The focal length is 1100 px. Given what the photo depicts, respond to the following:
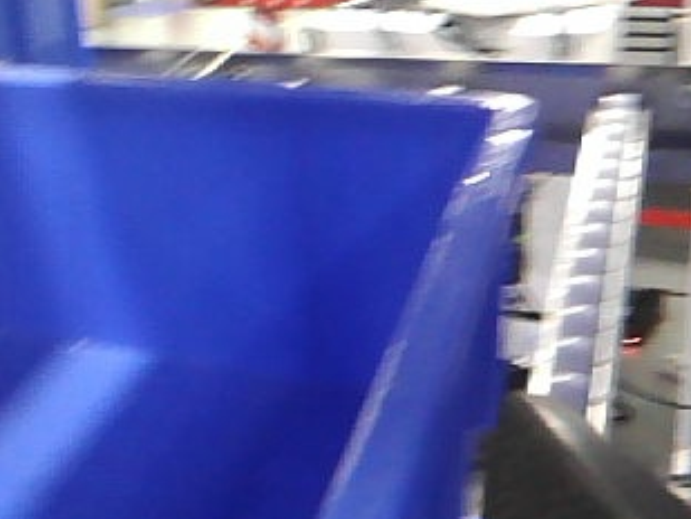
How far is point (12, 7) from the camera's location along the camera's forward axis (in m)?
0.881

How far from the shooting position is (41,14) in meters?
0.928

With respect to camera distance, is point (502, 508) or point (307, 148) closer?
point (502, 508)

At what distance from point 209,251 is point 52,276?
3.99 inches

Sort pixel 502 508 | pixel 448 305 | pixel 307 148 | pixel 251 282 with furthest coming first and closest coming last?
pixel 251 282 → pixel 307 148 → pixel 448 305 → pixel 502 508

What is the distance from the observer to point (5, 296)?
62.7 cm

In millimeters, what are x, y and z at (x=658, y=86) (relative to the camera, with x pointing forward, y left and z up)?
(939, -254, 143)

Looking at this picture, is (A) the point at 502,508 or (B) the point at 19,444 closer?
(A) the point at 502,508

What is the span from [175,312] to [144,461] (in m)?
0.094

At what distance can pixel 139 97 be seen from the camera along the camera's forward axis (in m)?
0.546

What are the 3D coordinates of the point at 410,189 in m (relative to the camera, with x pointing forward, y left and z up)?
(0.527, -0.030, 0.033)

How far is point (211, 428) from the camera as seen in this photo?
56.1 centimetres

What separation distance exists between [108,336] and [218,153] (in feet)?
0.459

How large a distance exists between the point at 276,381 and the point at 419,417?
11.76 inches

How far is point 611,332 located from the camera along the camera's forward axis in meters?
0.659

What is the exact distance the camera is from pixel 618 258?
28.91 inches

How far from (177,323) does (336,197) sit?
0.125 metres

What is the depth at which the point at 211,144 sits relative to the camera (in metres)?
0.547

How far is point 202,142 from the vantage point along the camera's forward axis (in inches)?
21.56

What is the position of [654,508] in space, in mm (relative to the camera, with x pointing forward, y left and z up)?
(99, -26, -21)

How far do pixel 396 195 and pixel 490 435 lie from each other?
402 millimetres

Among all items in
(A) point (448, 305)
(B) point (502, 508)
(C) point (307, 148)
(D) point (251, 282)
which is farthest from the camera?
(D) point (251, 282)

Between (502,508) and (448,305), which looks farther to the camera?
(448,305)
